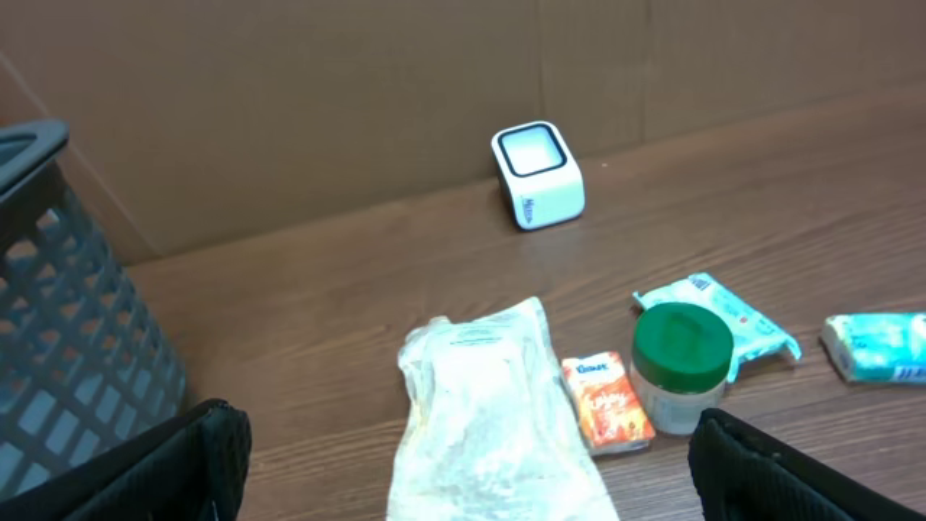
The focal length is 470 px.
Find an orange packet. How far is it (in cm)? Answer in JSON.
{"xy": [615, 424], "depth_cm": 35.2}
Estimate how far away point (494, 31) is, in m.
0.594
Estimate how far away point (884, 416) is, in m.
0.347
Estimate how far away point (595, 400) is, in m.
0.366
